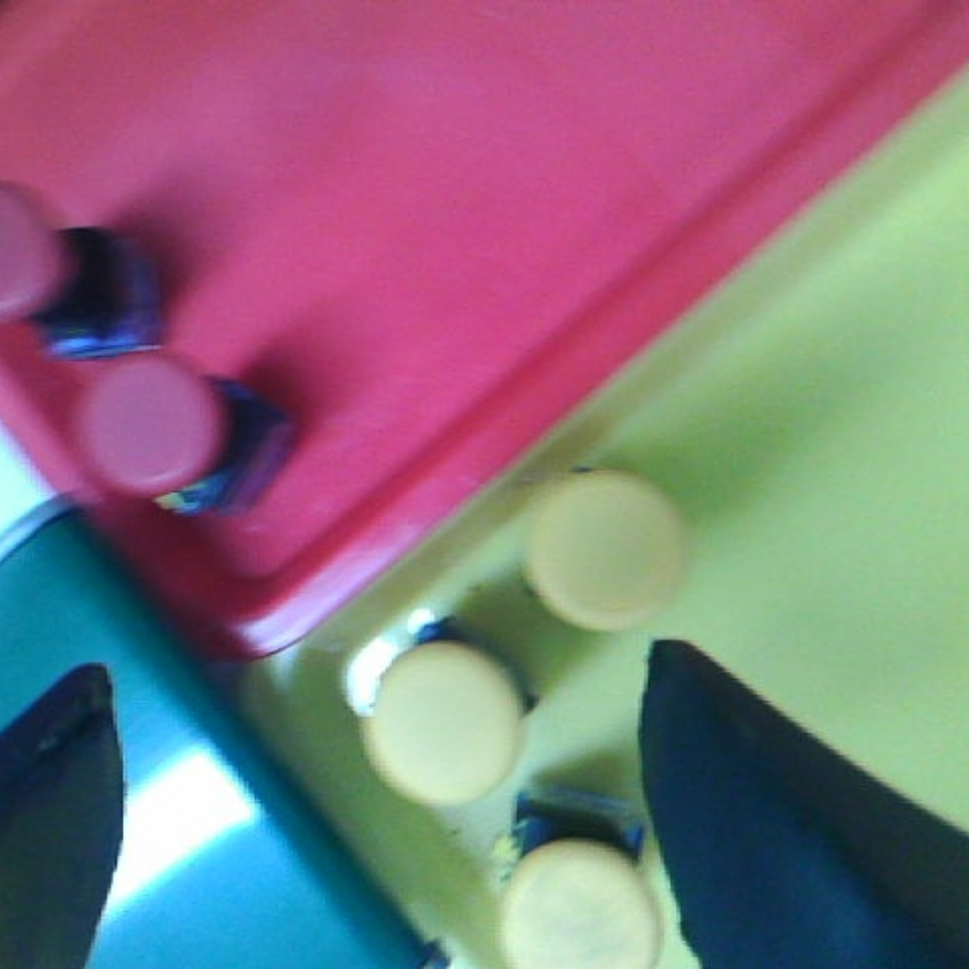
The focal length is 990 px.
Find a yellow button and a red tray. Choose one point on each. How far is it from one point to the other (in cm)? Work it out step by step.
Yellow button: at (606, 535), depth ≈ 23.6 cm
Red tray: at (422, 217), depth ≈ 32.2 cm
Offset across the image ≈ 10.5 cm
Depth offset = 32.2 - 23.6 = 8.6 cm
Total distance = √(offset across the image² + depth offset²) = √(10.5² + 8.6²) = 13.6 cm
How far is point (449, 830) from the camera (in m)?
0.304
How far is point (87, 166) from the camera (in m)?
0.341
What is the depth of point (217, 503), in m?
0.298
